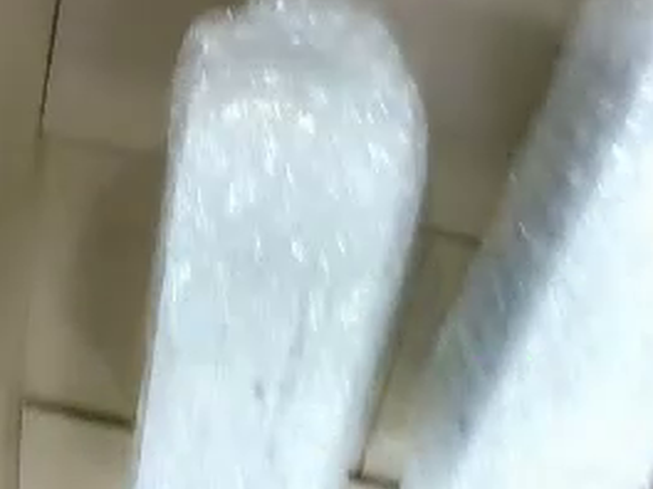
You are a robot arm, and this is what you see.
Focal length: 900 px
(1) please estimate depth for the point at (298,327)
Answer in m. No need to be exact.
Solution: 0.19 metres
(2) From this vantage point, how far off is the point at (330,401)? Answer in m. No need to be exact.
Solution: 0.20 metres
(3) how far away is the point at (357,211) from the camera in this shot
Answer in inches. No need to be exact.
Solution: 7 inches
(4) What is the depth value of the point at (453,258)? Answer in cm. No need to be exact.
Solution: 27 centimetres
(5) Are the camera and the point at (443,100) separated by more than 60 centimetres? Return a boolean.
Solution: false
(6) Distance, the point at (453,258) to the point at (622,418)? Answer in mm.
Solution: 86 millimetres
